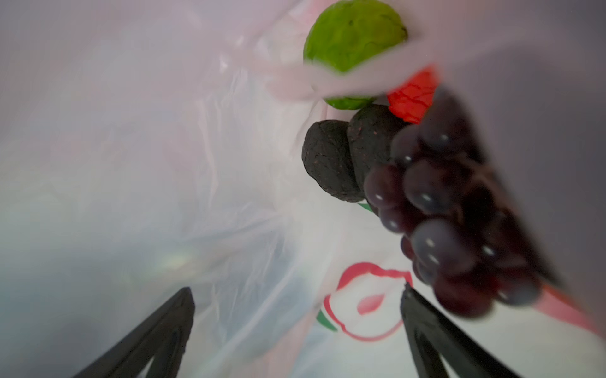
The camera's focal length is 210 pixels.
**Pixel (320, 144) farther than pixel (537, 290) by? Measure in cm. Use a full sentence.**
The range offset of pixel (320, 144) beyond pixel (537, 290) is 8.2 cm.

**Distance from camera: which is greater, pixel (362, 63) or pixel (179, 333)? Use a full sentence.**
Out of pixel (362, 63) and pixel (179, 333), the one further from the camera is pixel (362, 63).

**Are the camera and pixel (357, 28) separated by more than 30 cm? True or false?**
False

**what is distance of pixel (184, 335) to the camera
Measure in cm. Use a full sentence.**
The range from the camera to pixel (184, 335) is 8.8 cm.

